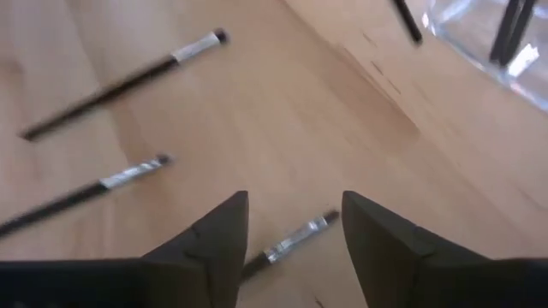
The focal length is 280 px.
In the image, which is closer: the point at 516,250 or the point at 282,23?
the point at 516,250

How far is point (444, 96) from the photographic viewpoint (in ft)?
0.483

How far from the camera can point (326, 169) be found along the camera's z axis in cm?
13.9

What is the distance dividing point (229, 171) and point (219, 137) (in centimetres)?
2.2

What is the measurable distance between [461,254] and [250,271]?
8.6 cm

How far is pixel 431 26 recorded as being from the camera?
0.167 meters

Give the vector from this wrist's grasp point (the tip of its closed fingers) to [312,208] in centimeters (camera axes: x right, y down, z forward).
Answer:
(0.9, 0.6, 2.3)

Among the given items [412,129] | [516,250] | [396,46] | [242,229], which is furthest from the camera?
[396,46]

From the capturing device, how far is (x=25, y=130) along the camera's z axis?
17.6 cm

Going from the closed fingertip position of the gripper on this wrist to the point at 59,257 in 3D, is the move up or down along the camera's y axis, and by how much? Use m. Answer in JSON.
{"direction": "down", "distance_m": 0.033}

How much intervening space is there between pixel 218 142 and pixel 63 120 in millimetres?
106

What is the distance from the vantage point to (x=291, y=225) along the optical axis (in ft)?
0.426

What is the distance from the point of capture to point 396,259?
0.228ft

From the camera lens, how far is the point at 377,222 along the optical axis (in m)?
0.078

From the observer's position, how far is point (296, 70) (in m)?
0.167

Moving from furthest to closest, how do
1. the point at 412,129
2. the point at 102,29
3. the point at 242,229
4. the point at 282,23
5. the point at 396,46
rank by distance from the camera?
the point at 102,29 → the point at 282,23 → the point at 396,46 → the point at 412,129 → the point at 242,229

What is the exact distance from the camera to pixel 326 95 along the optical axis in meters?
0.157

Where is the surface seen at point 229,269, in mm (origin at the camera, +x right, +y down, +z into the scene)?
(-11, 30, 74)

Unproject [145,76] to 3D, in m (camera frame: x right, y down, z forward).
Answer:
(-0.082, -0.052, 0.180)

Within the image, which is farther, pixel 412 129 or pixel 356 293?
pixel 412 129

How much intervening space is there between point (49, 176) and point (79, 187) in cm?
2.3

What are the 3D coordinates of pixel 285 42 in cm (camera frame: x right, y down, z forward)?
(0.9, -7.3, 17.8)

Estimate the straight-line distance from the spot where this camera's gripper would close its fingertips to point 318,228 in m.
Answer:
0.026

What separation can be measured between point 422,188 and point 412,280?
7.7 centimetres

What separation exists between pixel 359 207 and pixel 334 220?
1.59 inches

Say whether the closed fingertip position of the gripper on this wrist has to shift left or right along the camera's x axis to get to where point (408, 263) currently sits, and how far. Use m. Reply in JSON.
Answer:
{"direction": "right", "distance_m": 0.021}
